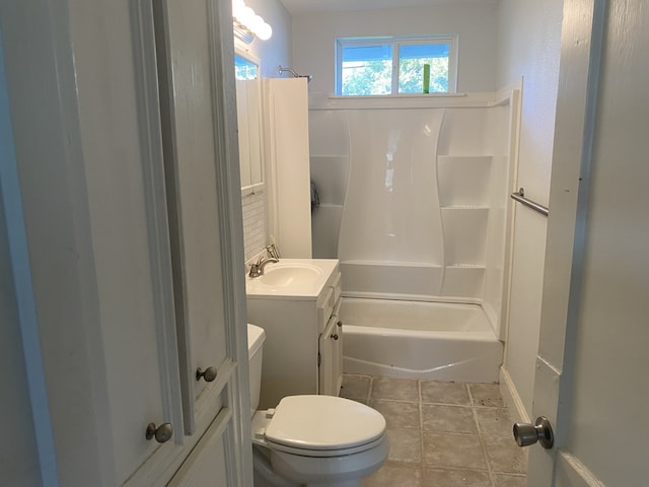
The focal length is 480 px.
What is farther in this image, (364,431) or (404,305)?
(404,305)

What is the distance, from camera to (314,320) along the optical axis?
2098mm

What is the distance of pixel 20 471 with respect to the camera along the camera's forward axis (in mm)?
479

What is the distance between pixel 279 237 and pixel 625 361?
96.2 inches

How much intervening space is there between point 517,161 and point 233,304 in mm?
2159

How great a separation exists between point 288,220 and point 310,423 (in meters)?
1.49

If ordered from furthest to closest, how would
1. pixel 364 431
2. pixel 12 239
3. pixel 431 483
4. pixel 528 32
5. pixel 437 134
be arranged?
pixel 437 134, pixel 528 32, pixel 431 483, pixel 364 431, pixel 12 239

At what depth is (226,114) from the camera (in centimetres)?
102

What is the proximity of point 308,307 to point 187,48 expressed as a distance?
4.65 feet

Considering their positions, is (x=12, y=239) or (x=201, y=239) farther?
(x=201, y=239)

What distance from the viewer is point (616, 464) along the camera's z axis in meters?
0.67

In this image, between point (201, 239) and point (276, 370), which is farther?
point (276, 370)

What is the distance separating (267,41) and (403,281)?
6.53ft

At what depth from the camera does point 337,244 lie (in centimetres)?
386

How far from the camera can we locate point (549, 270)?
2.95 feet

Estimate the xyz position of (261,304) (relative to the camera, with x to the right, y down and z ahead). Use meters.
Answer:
(-0.28, 0.27, 2.12)

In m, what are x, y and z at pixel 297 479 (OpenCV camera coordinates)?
(-0.09, 0.82, 1.66)

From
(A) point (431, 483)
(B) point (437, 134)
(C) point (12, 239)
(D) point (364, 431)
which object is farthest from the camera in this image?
(B) point (437, 134)

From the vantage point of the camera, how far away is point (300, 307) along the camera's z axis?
6.88 ft

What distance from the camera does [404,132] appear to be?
141 inches

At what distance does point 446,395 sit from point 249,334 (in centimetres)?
157

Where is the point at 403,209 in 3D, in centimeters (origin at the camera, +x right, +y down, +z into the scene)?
(61, -26, 369)

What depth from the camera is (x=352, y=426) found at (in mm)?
1681
